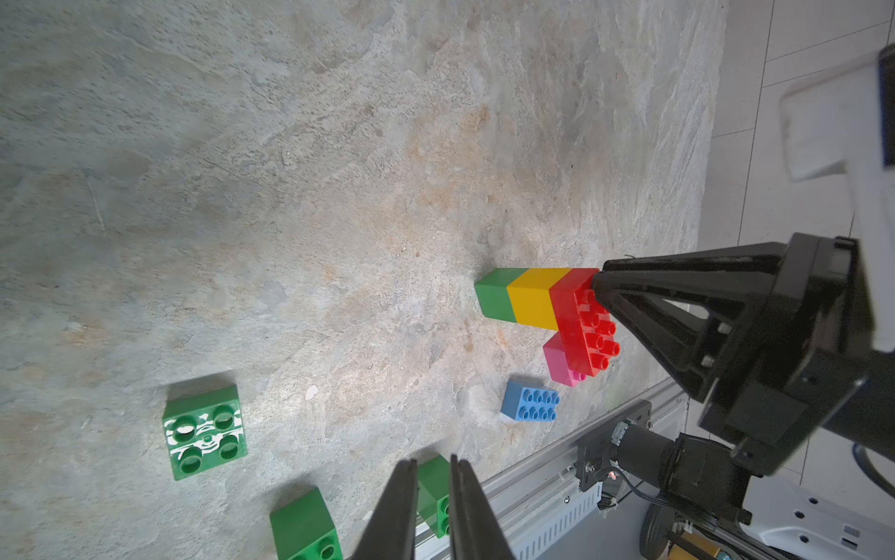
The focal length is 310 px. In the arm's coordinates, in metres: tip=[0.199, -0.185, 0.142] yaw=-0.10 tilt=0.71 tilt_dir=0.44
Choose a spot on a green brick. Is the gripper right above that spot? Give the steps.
Green brick: pixel (203, 418)
Going straight down, the gripper lands at: (313, 356)
Offset right in the picture: about -0.058 m
Offset up in the picture: about -0.016 m
Picture right, in the arm's axes = (cos(yaw), sin(yaw)) = (cos(-0.10), sin(-0.10)) = (0.995, -0.100)
Picture up, in the arm's axes = (-sin(yaw), cos(yaw)) = (0.100, 0.995)
Move = offset right * picture right + offset up * picture up = -0.058 * (0.995, -0.100) + (-0.016) * (0.100, 0.995) = (-0.059, -0.010) m
Target = tip + move = (0.199, -0.185) + (-0.059, -0.010) = (0.140, -0.195) m
Length of the move = sqrt((-0.059)^2 + (-0.010)^2) = 0.060 m
Lined up (within 0.02 m)? 0.060 >= 0.02, so no
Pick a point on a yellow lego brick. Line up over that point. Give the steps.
Yellow lego brick: pixel (529, 288)
Going straight down, the gripper lands at: (313, 356)
Offset right in the picture: about 0.137 m
Offset up in the picture: about 0.037 m
Picture right, in the arm's axes = (cos(yaw), sin(yaw)) = (cos(-0.10), sin(-0.10)) = (0.995, -0.100)
Picture up, in the arm's axes = (-sin(yaw), cos(yaw)) = (0.100, 0.995)
Move = offset right * picture right + offset up * picture up = 0.137 * (0.995, -0.100) + 0.037 * (0.100, 0.995) = (0.140, 0.023) m
Target = tip + move = (0.199, -0.185) + (0.140, 0.023) = (0.339, -0.162) m
Length of the move = sqrt(0.140^2 + 0.023^2) = 0.142 m
Lined up already (within 0.02 m)? 0.142 >= 0.02, so no
